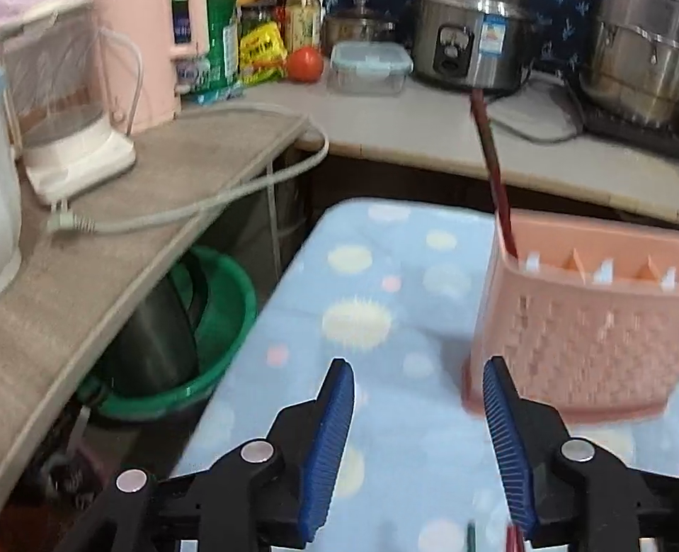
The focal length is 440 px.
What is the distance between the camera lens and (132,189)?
447mm

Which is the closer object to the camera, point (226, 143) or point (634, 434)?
point (634, 434)

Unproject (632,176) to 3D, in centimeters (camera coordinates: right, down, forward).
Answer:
(45.5, -15.6, 55.7)

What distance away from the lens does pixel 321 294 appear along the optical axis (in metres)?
0.42

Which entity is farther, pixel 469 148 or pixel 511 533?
pixel 469 148

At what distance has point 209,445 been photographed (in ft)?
0.98

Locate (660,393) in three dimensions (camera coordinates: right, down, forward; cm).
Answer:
(25.0, 10.0, 26.9)

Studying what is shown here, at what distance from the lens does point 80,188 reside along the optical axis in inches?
16.94

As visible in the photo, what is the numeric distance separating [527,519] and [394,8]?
1188mm

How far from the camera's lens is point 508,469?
3.33 inches

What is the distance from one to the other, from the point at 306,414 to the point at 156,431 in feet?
1.97

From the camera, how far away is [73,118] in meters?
0.45

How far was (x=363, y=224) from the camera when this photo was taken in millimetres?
516

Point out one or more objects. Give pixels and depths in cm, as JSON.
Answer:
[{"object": "pink perforated utensil holder", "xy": [586, 334], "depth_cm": 23.6}, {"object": "kettle", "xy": [69, 107], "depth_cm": 43.7}, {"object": "blue patterned table", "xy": [402, 291], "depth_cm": 42.3}, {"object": "green basin", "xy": [226, 322], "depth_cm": 70.0}]

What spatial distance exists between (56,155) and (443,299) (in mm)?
473

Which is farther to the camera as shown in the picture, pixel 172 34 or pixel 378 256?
pixel 172 34

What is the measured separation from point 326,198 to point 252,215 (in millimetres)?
153

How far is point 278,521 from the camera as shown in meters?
0.07
